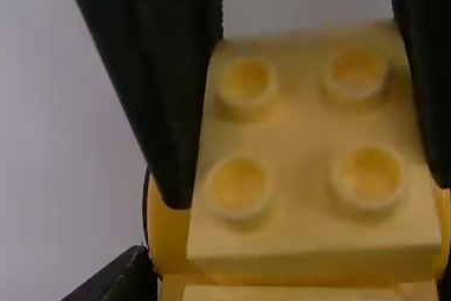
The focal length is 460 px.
Prompt: Please give the three-axis offset from the jaws to the light yellow block at pixel x=316, y=185. [millimetres]
Response: right by 3, up by 35, back by 17

